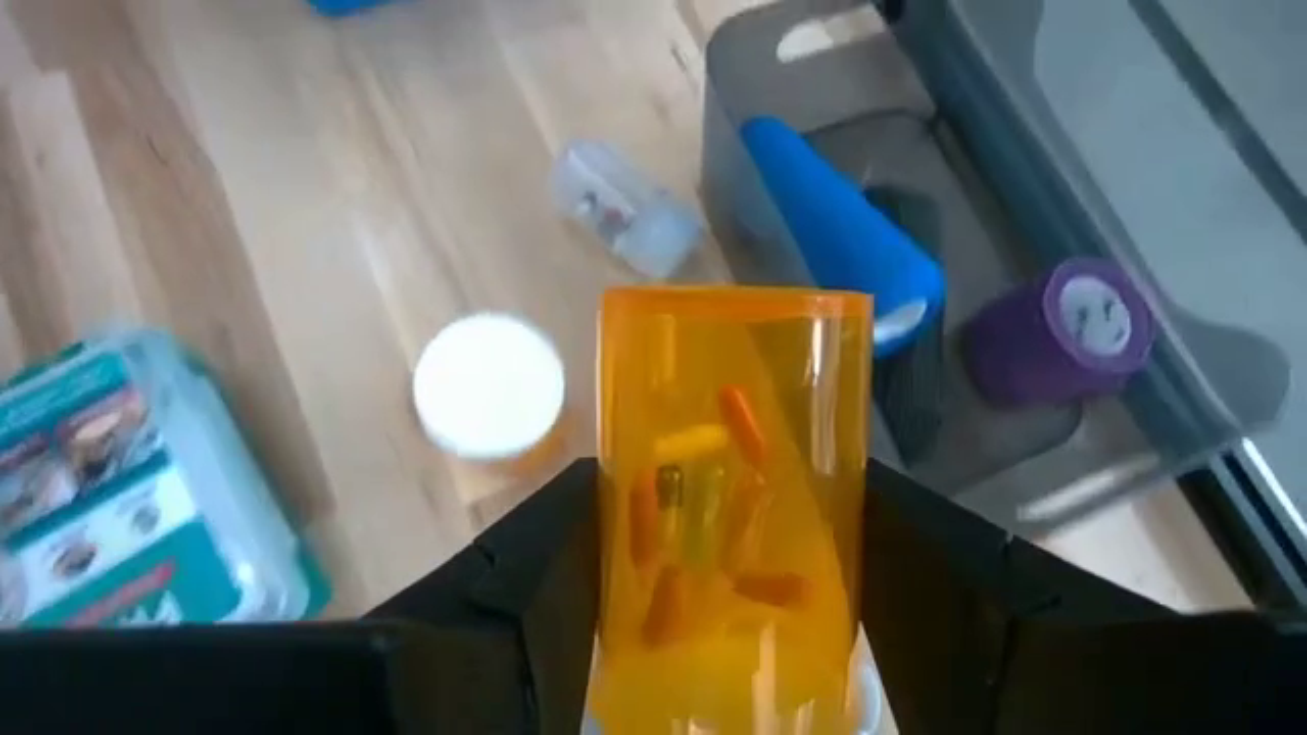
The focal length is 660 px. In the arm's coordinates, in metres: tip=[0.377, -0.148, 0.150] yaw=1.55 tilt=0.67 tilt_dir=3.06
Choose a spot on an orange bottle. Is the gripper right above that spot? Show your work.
Orange bottle: at (732, 480)
Where the gripper would land: (730, 483)
Offset right in the image ≈ -0.004 m
Offset up in the image ≈ -0.003 m
Image right, in the arm's axes = (cos(yaw), sin(yaw)) = (cos(1.55), sin(1.55)) = (0.021, 1.000)
Image up, in the arm's axes = (-sin(yaw), cos(yaw)) = (-1.000, 0.021)
Move = offset right * image right + offset up * image up = -0.004 * (0.021, 1.000) + (-0.003) * (-1.000, 0.021) = (0.003, -0.004) m
New position = tip + move = (0.377, -0.148) + (0.003, -0.004) = (0.380, -0.152) m
Length of the move = sqrt(0.003^2 + (-0.004)^2) = 0.005 m
Lined up (within 0.02 m)? 0.005 < 0.02, so yes
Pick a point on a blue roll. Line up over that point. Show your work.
Blue roll: at (840, 231)
Where the gripper would land: (730, 483)
Offset right in the image ≈ 0.053 m
Offset up in the image ≈ 0.098 m
Image right, in the arm's axes = (cos(yaw), sin(yaw)) = (cos(1.55), sin(1.55)) = (0.021, 1.000)
Image up, in the arm's axes = (-sin(yaw), cos(yaw)) = (-1.000, 0.021)
Move = offset right * image right + offset up * image up = 0.053 * (0.021, 1.000) + 0.098 * (-1.000, 0.021) = (-0.097, 0.055) m
New position = tip + move = (0.377, -0.148) + (-0.097, 0.055) = (0.280, -0.093) m
Length of the move = sqrt((-0.097)^2 + 0.055^2) = 0.112 m
Lined up to begin with (within 0.02 m)? 0.112 >= 0.02, so no
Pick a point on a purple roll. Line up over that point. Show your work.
Purple roll: at (1062, 325)
Where the gripper would land: (730, 483)
Offset right in the image ≈ 0.137 m
Offset up in the image ≈ 0.072 m
Image right, in the arm's axes = (cos(yaw), sin(yaw)) = (cos(1.55), sin(1.55)) = (0.021, 1.000)
Image up, in the arm's axes = (-sin(yaw), cos(yaw)) = (-1.000, 0.021)
Move = offset right * image right + offset up * image up = 0.137 * (0.021, 1.000) + 0.072 * (-1.000, 0.021) = (-0.069, 0.139) m
New position = tip + move = (0.377, -0.148) + (-0.069, 0.139) = (0.308, -0.009) m
Length of the move = sqrt((-0.069)^2 + 0.139^2) = 0.155 m
Lined up to begin with (within 0.02 m)? 0.155 >= 0.02, so no
